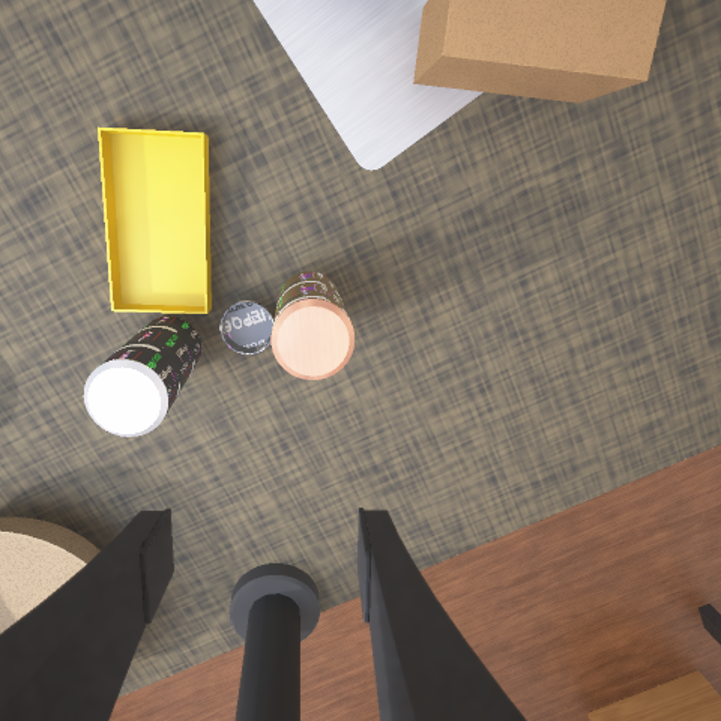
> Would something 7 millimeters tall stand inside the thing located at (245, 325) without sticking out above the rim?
yes
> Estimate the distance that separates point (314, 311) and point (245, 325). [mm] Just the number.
147
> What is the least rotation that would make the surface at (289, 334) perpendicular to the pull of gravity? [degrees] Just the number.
0
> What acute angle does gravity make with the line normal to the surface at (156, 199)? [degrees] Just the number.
0
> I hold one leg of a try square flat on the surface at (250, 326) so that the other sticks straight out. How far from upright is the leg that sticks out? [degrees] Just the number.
0
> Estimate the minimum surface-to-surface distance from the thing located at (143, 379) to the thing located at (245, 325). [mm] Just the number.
21
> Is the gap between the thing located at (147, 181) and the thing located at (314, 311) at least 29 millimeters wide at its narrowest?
yes
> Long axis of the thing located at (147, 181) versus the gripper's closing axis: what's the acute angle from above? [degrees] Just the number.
88
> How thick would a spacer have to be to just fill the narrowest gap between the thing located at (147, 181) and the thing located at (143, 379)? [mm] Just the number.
7
